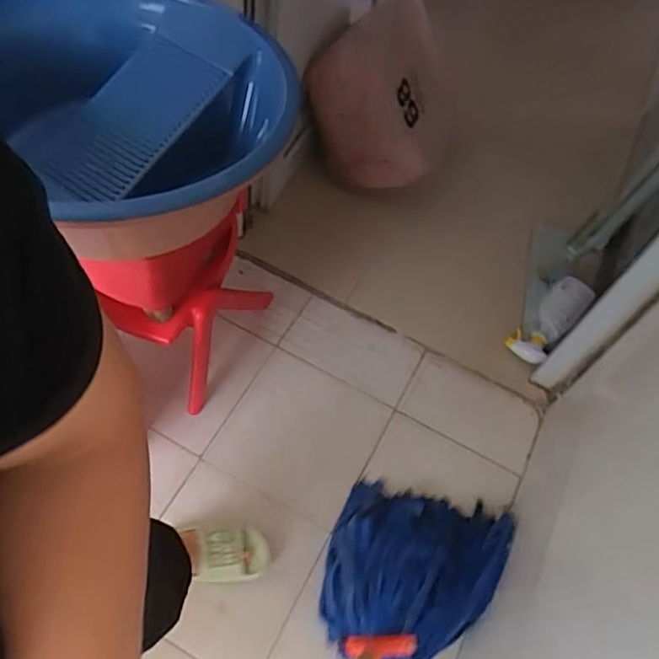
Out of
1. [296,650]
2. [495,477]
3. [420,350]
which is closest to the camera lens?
[296,650]

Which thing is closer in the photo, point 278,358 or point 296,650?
point 296,650

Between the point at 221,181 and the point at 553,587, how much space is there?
93.5 centimetres

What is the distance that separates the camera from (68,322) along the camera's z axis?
0.869ft

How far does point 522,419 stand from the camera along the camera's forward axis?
133.2 cm

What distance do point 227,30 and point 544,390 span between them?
3.225 ft

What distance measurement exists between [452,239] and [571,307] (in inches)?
16.54

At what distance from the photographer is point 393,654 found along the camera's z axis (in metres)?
0.989

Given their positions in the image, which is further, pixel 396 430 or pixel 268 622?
pixel 396 430

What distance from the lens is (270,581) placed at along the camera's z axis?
1.102 meters

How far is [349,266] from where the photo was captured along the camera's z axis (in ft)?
5.726

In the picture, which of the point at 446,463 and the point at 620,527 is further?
the point at 446,463

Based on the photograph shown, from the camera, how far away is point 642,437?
1.144 meters

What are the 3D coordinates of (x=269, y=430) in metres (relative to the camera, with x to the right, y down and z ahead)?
(-0.130, 0.217, 1.274)

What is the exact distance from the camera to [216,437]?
1251 mm

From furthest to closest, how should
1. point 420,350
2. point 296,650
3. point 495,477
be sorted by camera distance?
1. point 420,350
2. point 495,477
3. point 296,650

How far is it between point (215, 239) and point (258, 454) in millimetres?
467

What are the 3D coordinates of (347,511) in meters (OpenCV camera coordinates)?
(0.036, 0.358, 1.163)

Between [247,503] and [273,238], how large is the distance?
78.5 centimetres

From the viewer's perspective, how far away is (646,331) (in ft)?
3.564

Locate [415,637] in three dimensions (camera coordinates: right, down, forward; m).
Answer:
(0.143, 0.515, 0.990)

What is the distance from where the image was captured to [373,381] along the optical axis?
133.9 cm

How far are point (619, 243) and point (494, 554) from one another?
0.816 m
